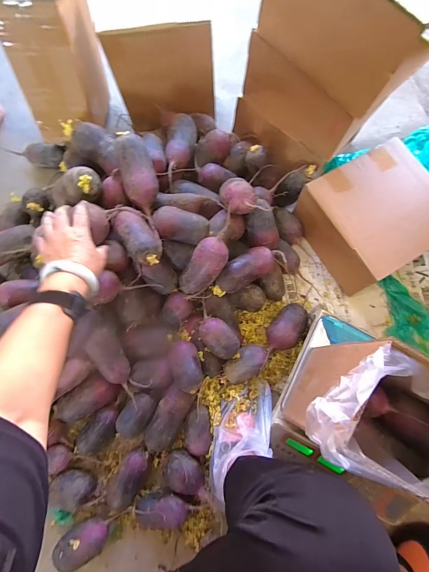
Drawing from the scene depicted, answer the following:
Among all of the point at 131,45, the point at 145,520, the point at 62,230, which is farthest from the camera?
the point at 131,45

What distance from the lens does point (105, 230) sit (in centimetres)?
54.6

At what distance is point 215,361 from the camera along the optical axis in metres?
0.627

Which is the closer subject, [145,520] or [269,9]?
[269,9]

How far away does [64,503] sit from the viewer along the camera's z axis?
1.800 feet

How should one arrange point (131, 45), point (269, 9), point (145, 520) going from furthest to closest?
point (131, 45) → point (145, 520) → point (269, 9)

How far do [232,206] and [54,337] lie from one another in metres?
0.391

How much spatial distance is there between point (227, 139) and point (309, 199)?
23.4cm

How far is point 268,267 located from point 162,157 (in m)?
0.327

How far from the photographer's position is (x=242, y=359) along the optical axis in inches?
23.92

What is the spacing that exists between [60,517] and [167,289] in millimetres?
515

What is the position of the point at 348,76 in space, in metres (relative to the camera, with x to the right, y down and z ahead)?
(0.216, -0.336, 0.472)

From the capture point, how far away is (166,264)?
24.18 inches

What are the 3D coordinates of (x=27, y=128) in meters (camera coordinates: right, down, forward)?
(-0.505, -0.423, 0.804)

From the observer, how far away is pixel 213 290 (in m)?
0.625

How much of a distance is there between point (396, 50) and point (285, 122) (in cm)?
26.3

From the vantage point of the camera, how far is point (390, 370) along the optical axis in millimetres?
316

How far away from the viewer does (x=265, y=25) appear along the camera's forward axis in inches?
20.18

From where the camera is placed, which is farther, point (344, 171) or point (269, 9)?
point (344, 171)

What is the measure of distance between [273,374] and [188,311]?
24.1 centimetres

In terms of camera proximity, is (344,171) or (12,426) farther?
(344,171)

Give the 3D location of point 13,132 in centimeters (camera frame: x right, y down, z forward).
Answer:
(-53.9, -41.0, 80.1)

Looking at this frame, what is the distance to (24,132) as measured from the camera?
31.69 inches
